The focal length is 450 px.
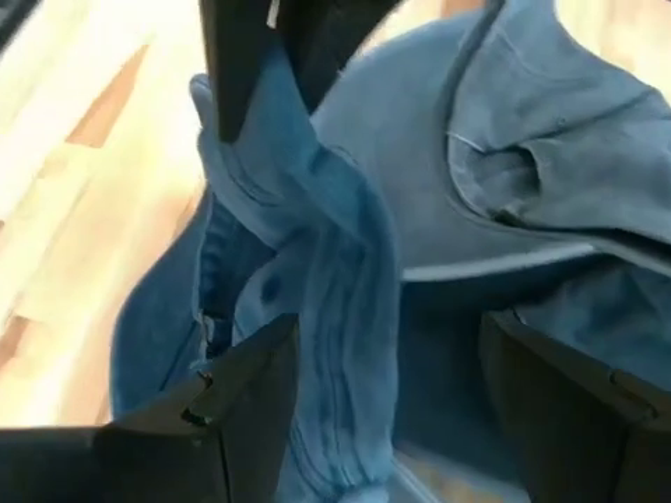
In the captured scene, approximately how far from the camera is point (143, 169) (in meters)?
0.326

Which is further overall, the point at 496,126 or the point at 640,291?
the point at 496,126

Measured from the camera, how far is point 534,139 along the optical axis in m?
0.279

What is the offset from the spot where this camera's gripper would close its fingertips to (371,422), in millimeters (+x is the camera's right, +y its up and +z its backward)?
(-5, -32, -24)

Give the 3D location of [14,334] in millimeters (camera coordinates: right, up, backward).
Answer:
(-199, -52, -287)

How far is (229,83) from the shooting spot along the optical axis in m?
0.110

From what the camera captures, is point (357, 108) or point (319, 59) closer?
point (319, 59)

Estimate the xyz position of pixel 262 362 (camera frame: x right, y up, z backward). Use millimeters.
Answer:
(-12, -19, -77)

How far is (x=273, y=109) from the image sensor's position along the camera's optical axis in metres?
0.113

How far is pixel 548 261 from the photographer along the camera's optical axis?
0.233 metres

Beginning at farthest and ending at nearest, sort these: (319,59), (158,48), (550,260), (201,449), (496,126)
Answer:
1. (158,48)
2. (496,126)
3. (550,260)
4. (319,59)
5. (201,449)

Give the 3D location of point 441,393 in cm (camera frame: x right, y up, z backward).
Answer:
(4.9, -6.6, -20.8)

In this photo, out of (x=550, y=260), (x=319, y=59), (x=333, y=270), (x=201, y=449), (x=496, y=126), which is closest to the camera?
(x=201, y=449)

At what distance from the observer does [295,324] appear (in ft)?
0.324

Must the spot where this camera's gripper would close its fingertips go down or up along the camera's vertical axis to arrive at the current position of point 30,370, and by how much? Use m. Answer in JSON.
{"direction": "down", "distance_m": 0.053}

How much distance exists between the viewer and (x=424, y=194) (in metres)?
0.274

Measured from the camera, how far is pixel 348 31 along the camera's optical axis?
105mm

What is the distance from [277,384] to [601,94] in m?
0.297

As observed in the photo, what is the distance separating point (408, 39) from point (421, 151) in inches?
2.75

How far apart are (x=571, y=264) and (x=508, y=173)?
73 millimetres

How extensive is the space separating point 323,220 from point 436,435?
0.374ft

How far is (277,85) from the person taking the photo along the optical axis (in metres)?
0.113

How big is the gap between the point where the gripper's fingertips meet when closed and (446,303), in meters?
0.149

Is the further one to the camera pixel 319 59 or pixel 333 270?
pixel 333 270

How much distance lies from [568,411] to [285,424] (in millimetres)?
52

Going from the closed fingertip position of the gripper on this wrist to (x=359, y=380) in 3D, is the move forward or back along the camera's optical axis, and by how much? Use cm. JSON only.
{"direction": "forward", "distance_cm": 2.2}

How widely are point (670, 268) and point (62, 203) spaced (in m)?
0.368
